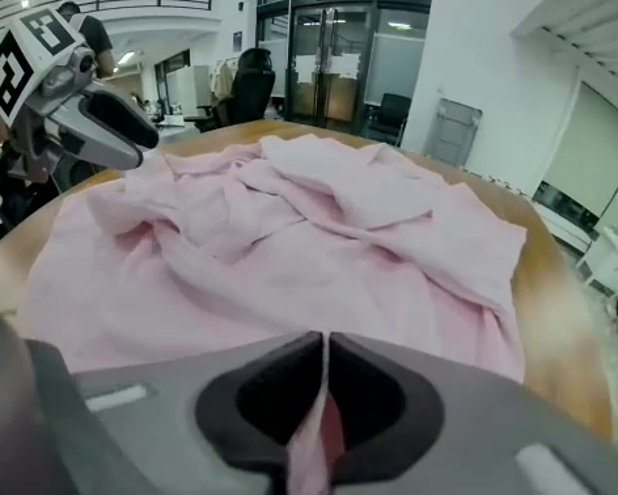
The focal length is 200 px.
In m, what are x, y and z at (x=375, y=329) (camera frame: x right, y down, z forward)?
(0.047, 0.059, 0.132)

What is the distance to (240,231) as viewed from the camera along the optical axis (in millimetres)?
200

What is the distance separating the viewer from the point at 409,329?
0.13 meters

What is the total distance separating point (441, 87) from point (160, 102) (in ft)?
27.76

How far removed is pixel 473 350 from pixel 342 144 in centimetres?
46.3

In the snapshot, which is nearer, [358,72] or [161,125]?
[358,72]

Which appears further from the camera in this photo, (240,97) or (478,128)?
(478,128)

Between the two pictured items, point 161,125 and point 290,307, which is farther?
point 161,125

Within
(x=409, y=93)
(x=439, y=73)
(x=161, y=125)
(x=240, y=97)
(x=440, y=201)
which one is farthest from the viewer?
(x=161, y=125)

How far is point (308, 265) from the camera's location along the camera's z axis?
176mm

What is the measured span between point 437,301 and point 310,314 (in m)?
0.11

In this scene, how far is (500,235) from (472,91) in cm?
341.1

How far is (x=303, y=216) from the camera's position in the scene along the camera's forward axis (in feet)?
0.74

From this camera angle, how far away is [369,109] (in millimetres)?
3095

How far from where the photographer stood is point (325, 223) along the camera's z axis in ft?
0.70

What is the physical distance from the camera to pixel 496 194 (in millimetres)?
369

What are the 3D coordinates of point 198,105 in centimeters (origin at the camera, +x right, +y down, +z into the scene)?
(-298.9, -366.7, 415.2)

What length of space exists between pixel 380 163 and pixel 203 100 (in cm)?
607.5

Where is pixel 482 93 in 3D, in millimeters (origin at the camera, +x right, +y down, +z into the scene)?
(2452, -2195, 1729)

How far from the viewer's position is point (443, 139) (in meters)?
2.38

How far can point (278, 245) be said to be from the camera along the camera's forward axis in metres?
0.19

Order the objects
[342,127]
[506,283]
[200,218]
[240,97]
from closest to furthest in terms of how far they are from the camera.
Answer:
[506,283] < [200,218] < [240,97] < [342,127]

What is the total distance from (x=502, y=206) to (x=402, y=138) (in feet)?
10.61
